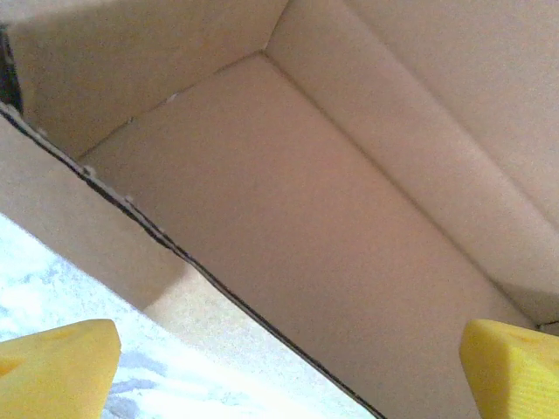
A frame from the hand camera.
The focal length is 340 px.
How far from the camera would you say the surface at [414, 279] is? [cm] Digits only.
23.3
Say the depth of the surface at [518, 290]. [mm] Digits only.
240
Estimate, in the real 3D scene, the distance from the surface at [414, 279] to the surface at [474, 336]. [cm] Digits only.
15.2
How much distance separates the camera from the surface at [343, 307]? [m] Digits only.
0.232
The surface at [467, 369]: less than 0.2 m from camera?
Yes.
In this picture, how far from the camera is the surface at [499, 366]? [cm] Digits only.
7.8
